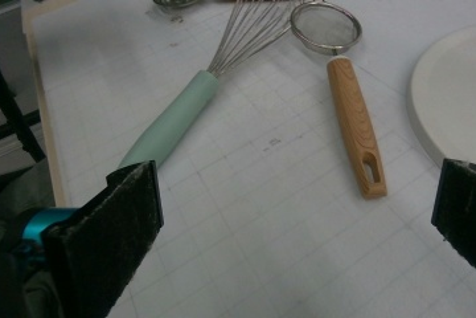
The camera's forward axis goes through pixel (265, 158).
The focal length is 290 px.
Camera-frame coordinates of the handle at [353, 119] (x right, y up, z backward), in inches?
[2.5, 1.1, -8.1]

Locate the whisk in 3D relative to the camera. Output x, y, z in inches, where the axes are x right, y up, z backward.
[-0.3, 6.0, -12.9]

